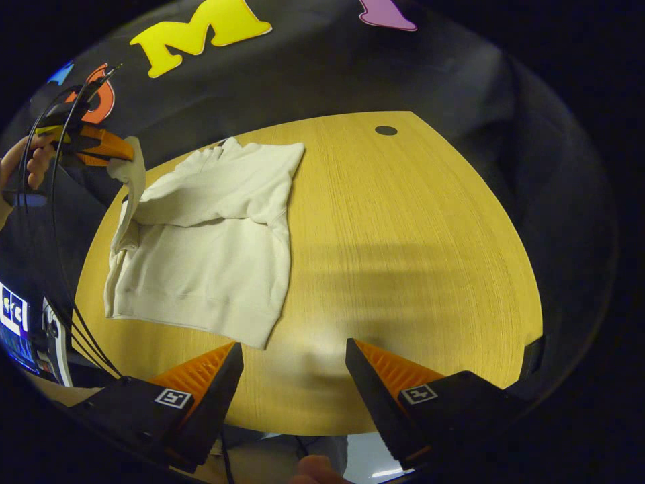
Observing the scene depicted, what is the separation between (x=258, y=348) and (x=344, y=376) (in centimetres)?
11.4

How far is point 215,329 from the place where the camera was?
24.8 cm

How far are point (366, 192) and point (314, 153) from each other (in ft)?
0.57

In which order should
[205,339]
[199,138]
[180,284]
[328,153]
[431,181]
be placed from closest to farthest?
[205,339] < [180,284] < [431,181] < [328,153] < [199,138]

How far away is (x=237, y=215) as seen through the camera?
0.34 metres

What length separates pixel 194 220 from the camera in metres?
0.35

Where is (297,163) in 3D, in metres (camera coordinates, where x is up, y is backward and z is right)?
(0.178, -0.406, -0.047)

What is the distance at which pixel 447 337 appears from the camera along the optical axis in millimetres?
210

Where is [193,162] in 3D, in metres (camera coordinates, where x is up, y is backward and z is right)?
(0.270, -0.511, -0.368)

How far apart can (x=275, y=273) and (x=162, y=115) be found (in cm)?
63.8

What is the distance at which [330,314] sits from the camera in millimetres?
252

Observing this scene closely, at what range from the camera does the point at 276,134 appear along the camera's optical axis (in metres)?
0.52

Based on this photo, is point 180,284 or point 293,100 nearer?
point 180,284

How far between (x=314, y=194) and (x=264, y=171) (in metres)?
0.13

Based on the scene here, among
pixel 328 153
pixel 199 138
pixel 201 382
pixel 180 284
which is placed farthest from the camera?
pixel 199 138

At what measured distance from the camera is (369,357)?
11.9 cm

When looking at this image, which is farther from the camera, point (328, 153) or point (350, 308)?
point (328, 153)

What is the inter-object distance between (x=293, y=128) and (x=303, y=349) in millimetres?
590

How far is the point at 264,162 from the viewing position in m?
0.43

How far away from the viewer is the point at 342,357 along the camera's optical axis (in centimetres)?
22.0

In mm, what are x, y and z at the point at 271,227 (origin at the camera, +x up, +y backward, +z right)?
(25, -319, -77)

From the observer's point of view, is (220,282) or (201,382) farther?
(220,282)

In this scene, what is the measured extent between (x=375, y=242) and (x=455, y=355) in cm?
20.8
